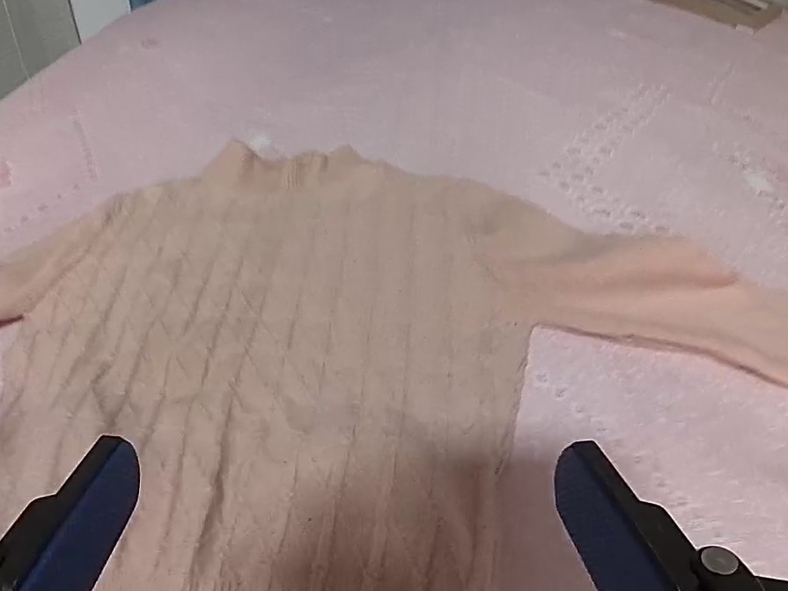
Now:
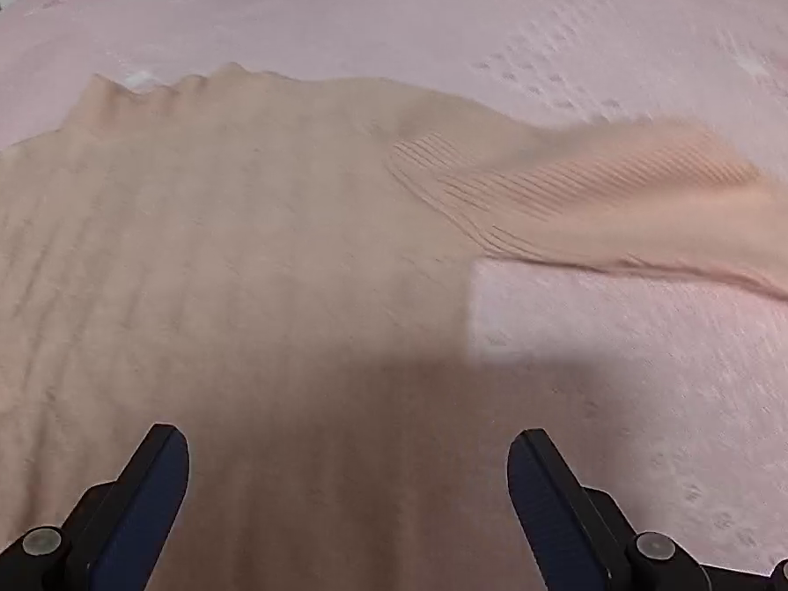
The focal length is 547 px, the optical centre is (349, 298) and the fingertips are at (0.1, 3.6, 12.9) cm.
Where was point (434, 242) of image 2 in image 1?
[505, 310]
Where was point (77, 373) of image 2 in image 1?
[251, 375]
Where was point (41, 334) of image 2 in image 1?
[215, 343]
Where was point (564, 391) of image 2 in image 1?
[585, 415]
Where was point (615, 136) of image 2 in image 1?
[635, 245]
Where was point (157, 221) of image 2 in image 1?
[299, 270]
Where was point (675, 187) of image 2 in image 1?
[673, 284]
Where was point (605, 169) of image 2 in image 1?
[625, 268]
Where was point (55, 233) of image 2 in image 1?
[211, 267]
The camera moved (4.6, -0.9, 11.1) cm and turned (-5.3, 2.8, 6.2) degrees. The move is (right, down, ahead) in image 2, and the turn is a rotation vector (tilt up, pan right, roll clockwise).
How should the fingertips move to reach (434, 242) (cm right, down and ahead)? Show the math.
In image 1: (505, 310)
Lens distortion: too large to triangulate
Depth by eye: about 24.4 cm
Right of the camera = (x - centre x) * depth / focal length = (434 - 349) * 24.4 / 547 = 3.8 cm
Down from the camera = (y - centre y) * depth / focal length = (242 - 298) * 24.4 / 547 = -2.5 cm
From the fingertips = (right, down, depth) - fingertips = (3.8, -2.5, 24.4) - (0.1, 3.6, 12.9) = (3.7, -6.1, 11.5) cm
Would closing now pinch that exact spot? no
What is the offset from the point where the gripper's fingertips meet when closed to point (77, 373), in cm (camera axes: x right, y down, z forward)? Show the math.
In image 1: (251, 375)
Lens distortion: too large to triangulate
Depth by eye: about 21.5 cm
Right of the camera: about -11.9 cm
Down from the camera: about 3.2 cm
From the fingertips = (right, down, depth) - fingertips = (-11.9, 3.2, 21.5) - (0.1, 3.6, 12.9) = (-12.0, -0.4, 8.6) cm
Would closing now pinch that exact spot? no
